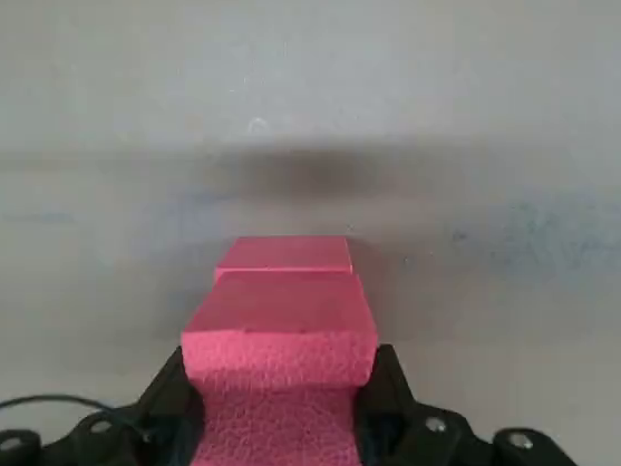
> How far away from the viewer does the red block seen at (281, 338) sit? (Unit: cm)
11.2 cm or so.
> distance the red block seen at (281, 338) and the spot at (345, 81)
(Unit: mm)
Approximately 159 mm.
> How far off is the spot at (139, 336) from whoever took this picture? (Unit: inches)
Looks like 10.2 in.
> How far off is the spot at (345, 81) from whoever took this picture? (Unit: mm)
226 mm.
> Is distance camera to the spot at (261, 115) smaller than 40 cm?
Yes.
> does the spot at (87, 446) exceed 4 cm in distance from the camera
Yes.
